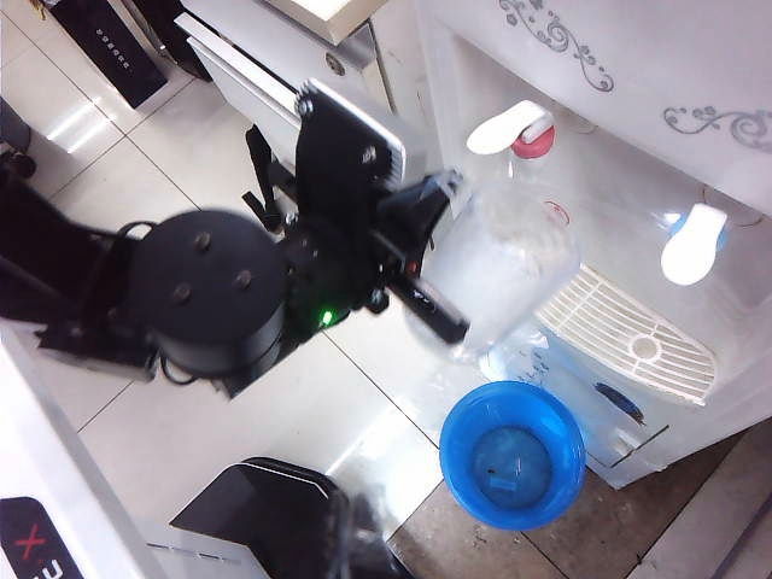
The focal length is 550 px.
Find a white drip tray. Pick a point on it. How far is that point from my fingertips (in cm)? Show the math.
Where the fingertips would meet: pixel (341, 501), depth ≈ 9.6 cm
White drip tray: pixel (591, 313), depth ≈ 45.9 cm
Ahead = object depth − fingertip depth = 45.9 − 9.6 = 36.3 cm
Right of the fingertips ≈ 17.5 cm
Down from the fingertips ≈ -1.6 cm
Straight-line distance = √(ahead² + right² + down²) = √(36.3² + 17.5² + (-1.6)²) = 40.3 cm
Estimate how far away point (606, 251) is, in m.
0.430
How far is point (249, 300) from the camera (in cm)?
22.9
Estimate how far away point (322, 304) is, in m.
0.302
